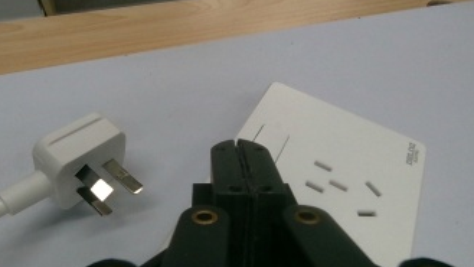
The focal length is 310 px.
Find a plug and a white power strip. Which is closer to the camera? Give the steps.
Plug: at (78, 153), depth: about 12.4 cm
White power strip: at (349, 165), depth: about 14.4 cm
Depths: 12.4 < 14.4
Answer: plug
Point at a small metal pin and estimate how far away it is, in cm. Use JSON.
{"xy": [120, 173], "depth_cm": 14.1}
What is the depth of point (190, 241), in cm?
6.2
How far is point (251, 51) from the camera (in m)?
0.230
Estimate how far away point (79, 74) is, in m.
0.203
